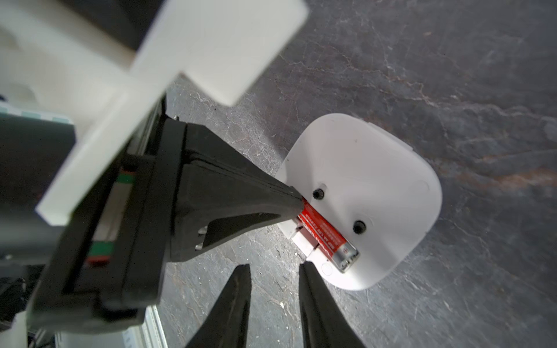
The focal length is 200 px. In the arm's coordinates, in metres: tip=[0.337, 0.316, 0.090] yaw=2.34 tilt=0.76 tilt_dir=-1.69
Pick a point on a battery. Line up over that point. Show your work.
Battery: pixel (339, 250)
Spot straight below the gripper: (308, 254)
Offset right in the image ≈ 0.022 m
Offset up in the image ≈ 0.007 m
Image right, in the arm's axes = (cos(yaw), sin(yaw)) = (cos(2.34), sin(2.34)) = (-0.696, 0.718)
Image up, in the arm's axes = (-sin(yaw), cos(yaw)) = (-0.718, -0.696)
Move = offset right × image right + offset up × image up = 0.022 × (-0.696, 0.718) + 0.007 × (-0.718, -0.696) = (-0.020, 0.011) m
New position = tip + move = (0.337, 0.316) + (-0.020, 0.011) = (0.317, 0.327) m
Length of the move = √((-0.020)² + 0.011²) = 0.023 m
Lined up already (within 0.02 m)? 0.023 ≥ 0.02, so no
